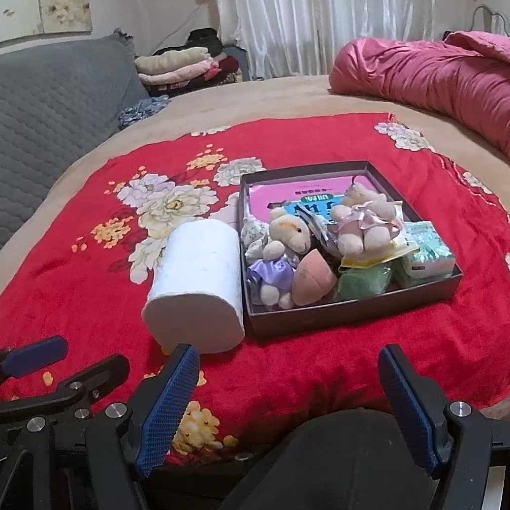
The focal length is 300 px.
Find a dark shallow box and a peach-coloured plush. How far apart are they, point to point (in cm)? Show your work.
Dark shallow box: pixel (346, 314), depth ≈ 28.1 cm
Peach-coloured plush: pixel (314, 277), depth ≈ 27.9 cm
Offset in the image plane ≈ 4.6 cm
Depth offset = 28.1 - 27.9 = 0.2 cm
Distance = sqrt(offset in the image plane^2 + depth offset^2) = sqrt(4.6^2 + 0.2^2) = 4.6 cm
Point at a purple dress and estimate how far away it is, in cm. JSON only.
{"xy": [276, 274], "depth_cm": 29.2}
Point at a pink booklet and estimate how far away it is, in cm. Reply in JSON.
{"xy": [292, 194], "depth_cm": 48.0}
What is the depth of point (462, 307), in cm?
28.6
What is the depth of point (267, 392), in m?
0.249
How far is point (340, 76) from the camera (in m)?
1.063
